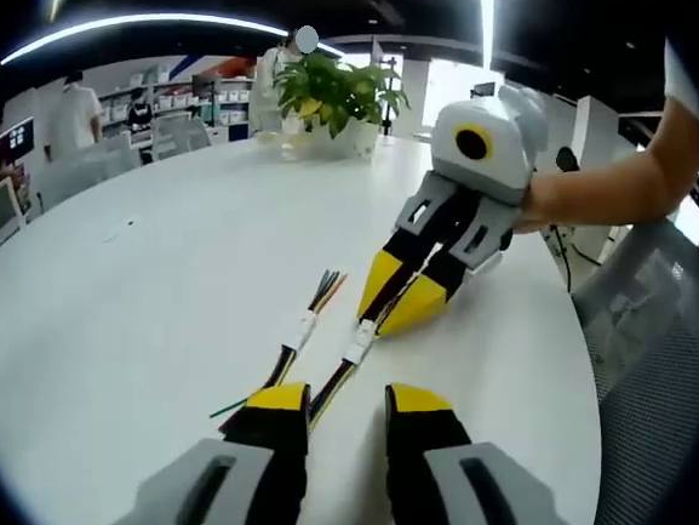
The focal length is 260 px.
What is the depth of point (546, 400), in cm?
12.4
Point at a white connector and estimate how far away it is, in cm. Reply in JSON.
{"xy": [357, 349], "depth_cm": 15.9}
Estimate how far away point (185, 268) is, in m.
0.21
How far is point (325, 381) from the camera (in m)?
0.14
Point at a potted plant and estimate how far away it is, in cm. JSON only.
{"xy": [336, 101], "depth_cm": 55.7}
